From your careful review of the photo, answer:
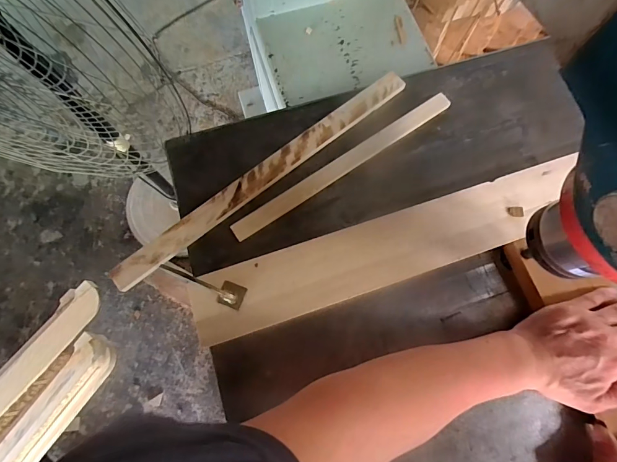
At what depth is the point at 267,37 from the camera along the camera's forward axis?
2.763ft

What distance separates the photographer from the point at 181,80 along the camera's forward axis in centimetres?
160.1

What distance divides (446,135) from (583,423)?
1.272 ft

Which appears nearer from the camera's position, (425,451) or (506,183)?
(425,451)

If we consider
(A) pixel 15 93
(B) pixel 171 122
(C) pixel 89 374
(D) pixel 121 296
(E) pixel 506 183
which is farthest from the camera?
(B) pixel 171 122

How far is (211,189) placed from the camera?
1.580ft

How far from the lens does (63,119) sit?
0.773 meters

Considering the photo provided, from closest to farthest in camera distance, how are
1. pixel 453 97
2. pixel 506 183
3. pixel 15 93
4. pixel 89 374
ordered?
pixel 506 183, pixel 453 97, pixel 15 93, pixel 89 374

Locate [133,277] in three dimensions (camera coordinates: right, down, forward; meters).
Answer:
(-0.216, 0.057, 0.429)

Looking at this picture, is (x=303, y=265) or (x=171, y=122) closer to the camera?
(x=303, y=265)

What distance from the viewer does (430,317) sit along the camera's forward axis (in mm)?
433

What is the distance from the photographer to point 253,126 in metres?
0.499

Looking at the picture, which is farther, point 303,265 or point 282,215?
point 282,215

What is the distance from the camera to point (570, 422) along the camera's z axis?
40.6 cm

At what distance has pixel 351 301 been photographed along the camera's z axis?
0.434 metres

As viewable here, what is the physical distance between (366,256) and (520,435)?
10.42 inches

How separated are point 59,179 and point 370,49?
138.0cm

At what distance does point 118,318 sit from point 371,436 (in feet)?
4.526

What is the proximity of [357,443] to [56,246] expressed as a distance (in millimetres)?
1589

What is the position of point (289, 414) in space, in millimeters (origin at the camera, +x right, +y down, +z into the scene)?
(-14, 131, 250)

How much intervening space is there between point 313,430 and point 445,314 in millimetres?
255

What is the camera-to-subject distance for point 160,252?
43.9 centimetres

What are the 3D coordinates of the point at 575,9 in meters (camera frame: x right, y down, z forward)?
(0.150, -0.125, 0.195)
